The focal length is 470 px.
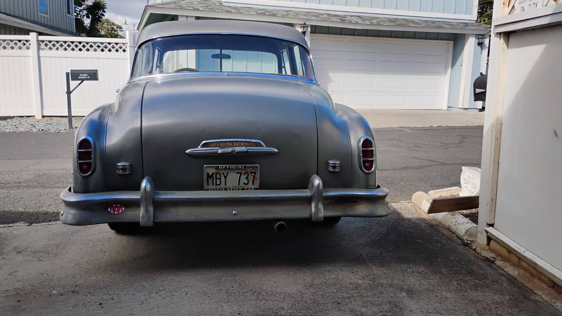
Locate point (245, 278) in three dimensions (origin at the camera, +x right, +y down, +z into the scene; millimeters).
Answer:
(-249, 847, 3307)

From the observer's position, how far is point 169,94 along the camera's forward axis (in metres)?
3.45

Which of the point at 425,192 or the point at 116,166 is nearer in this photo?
the point at 116,166

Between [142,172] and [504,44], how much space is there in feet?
9.56

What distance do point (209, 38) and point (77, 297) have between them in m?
2.63

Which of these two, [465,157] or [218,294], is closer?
[218,294]

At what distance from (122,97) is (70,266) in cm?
133

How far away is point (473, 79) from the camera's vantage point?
624 inches

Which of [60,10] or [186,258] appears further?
[60,10]

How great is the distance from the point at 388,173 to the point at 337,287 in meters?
3.94

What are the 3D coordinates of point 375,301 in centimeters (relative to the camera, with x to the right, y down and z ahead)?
(60, 91, 300)

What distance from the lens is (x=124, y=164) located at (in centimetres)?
316

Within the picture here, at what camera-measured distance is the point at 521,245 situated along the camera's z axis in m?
3.45

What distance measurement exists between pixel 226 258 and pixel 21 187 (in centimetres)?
358

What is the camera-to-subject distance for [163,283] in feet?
10.5

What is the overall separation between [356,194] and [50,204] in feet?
11.8

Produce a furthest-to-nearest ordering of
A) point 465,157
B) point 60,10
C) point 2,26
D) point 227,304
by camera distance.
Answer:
point 60,10 → point 2,26 → point 465,157 → point 227,304

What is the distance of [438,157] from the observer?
8180 millimetres

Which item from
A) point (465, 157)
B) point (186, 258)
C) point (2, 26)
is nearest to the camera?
point (186, 258)

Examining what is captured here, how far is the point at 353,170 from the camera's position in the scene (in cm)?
341

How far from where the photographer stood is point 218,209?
10.2ft

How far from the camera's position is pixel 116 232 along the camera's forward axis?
4.29 metres

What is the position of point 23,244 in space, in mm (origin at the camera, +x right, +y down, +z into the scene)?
(-2175, 732, 3971)
